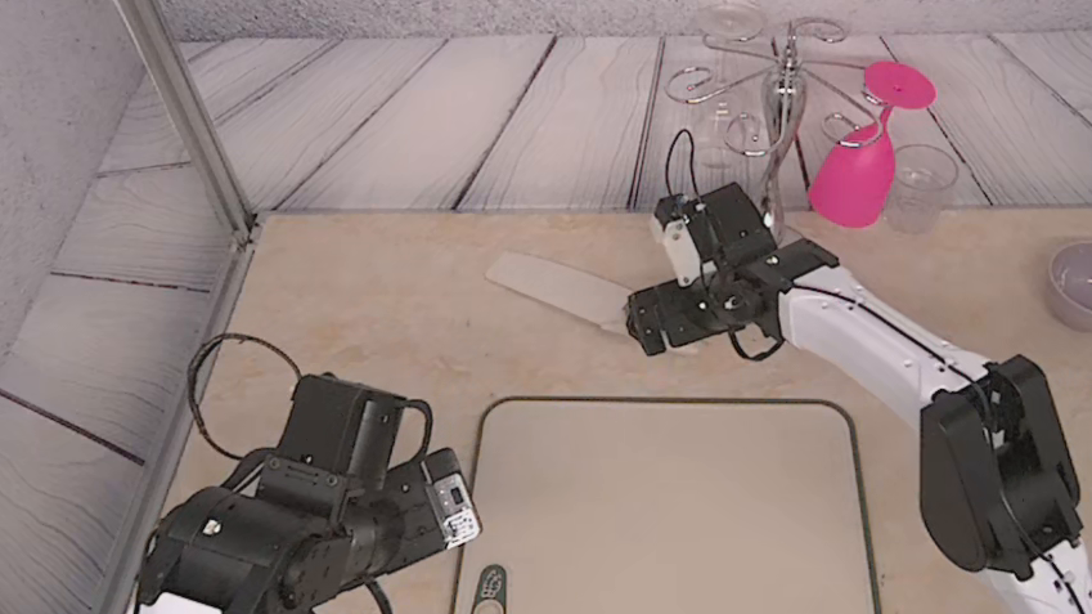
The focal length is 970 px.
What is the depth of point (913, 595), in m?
0.906
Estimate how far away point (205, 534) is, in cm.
49.6
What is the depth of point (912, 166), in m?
1.214
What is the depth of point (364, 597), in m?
0.641
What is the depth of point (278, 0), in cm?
104.4
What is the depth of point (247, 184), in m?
1.241
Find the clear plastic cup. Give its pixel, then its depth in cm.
(924, 173), 122.1 cm
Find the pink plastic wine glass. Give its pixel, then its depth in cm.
(852, 184), 105.0 cm
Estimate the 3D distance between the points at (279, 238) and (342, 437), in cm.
76.0
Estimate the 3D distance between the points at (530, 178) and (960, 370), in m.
0.705
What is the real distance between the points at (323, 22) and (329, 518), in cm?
69.7
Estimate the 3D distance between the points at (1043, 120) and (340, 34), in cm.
82.9
